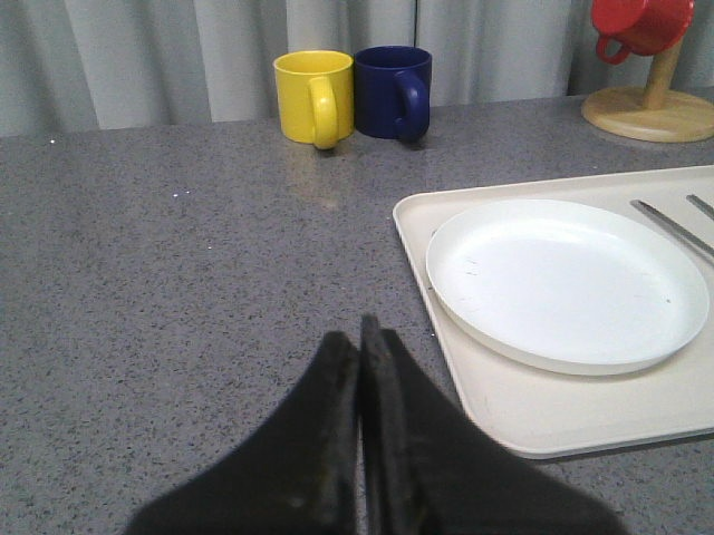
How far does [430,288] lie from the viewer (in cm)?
40.2

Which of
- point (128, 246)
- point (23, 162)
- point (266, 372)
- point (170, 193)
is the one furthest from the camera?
point (23, 162)

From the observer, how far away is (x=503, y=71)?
0.695 meters

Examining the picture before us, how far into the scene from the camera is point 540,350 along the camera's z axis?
34.6cm

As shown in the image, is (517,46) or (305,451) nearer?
(305,451)

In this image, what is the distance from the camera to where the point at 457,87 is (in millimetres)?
707

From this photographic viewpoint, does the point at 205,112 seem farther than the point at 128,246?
Yes

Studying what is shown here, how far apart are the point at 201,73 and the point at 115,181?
0.184 metres

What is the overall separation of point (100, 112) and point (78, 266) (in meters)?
0.298

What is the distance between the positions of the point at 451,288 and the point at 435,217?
3.89 inches

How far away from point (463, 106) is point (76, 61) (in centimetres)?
46.7

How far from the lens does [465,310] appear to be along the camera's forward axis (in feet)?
1.241

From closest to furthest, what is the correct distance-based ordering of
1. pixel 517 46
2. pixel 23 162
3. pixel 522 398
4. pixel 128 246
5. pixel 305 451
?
pixel 305 451, pixel 522 398, pixel 128 246, pixel 23 162, pixel 517 46

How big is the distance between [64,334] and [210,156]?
0.278 metres

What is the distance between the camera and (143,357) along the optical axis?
1.164 feet

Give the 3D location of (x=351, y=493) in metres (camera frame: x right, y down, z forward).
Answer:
(-0.001, 0.036, 0.079)

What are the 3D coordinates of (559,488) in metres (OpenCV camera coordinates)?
(0.023, 0.028, 0.063)

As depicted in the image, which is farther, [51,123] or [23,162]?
[51,123]

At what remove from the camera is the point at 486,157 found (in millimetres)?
580

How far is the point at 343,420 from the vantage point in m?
0.086

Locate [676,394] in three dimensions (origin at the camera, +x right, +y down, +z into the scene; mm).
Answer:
(183, 87, 316)

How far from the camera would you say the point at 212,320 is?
0.381 m
